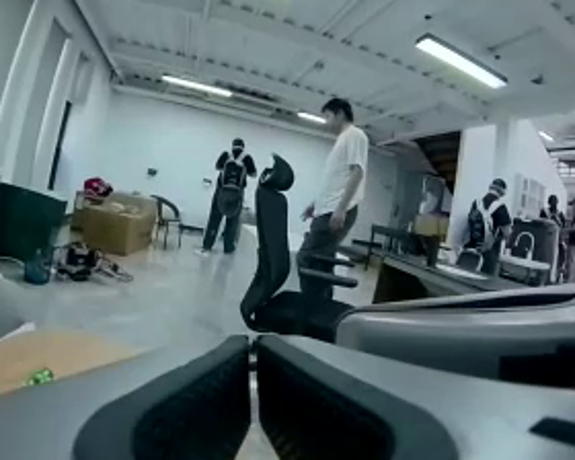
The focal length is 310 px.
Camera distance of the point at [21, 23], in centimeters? It's about 184.6cm away.
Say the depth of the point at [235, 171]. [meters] I'd estimate 4.184m.
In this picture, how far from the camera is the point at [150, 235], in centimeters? It's about 384.4cm away.
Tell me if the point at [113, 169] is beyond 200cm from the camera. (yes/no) yes
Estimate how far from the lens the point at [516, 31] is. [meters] Maybe 2.191m.
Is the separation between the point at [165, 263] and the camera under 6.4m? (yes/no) yes
